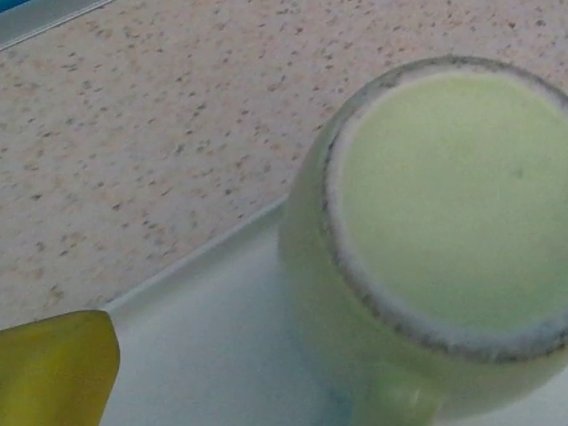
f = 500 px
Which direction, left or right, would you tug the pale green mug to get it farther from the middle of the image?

Right.

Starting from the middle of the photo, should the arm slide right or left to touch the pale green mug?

Right.

